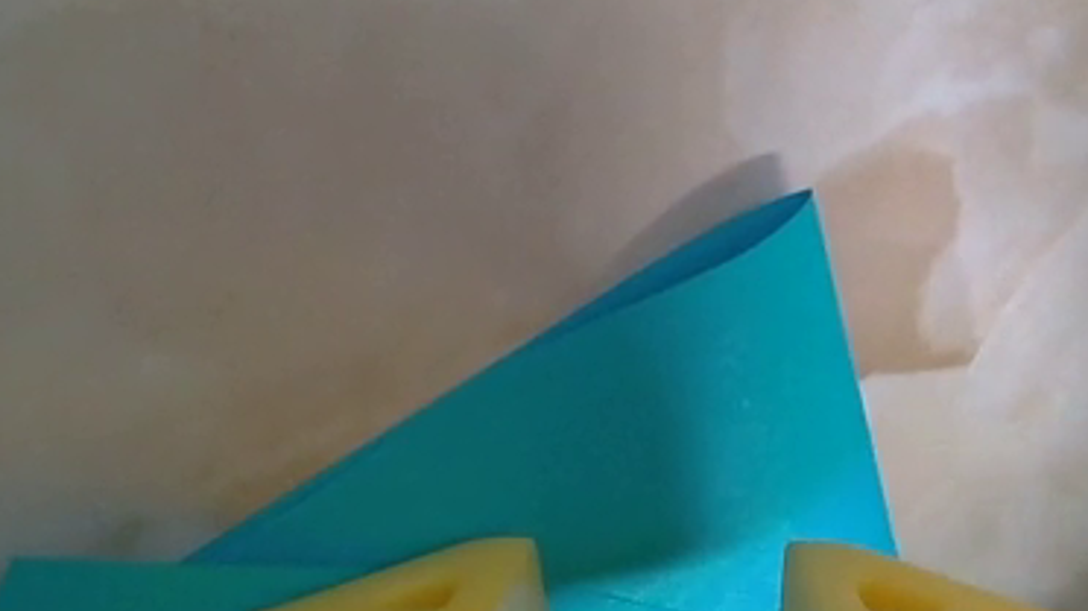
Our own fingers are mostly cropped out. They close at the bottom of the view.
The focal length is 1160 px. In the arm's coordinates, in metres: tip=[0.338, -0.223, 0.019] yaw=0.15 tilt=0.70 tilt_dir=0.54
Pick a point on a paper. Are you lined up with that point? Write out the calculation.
Paper: pixel (668, 431)
Where the gripper would land, going straight down: (637, 579)
Offset right in the image ≈ 0.004 m
Offset up in the image ≈ 0.013 m
Image right, in the arm's axes = (cos(yaw), sin(yaw)) = (cos(0.15), sin(0.15)) = (0.989, 0.149)
Image up, in the arm's axes = (-sin(yaw), cos(yaw)) = (-0.149, 0.989)
Move = offset right × image right + offset up × image up = 0.004 × (0.989, 0.149) + 0.013 × (-0.149, 0.989) = (0.002, 0.013) m
New position = tip + move = (0.338, -0.223) + (0.002, 0.013) = (0.340, -0.210) m
Length of the move = √(0.002² + 0.013²) = 0.013 m
Lined up (within 0.02 m)? 0.013 < 0.02, so yes
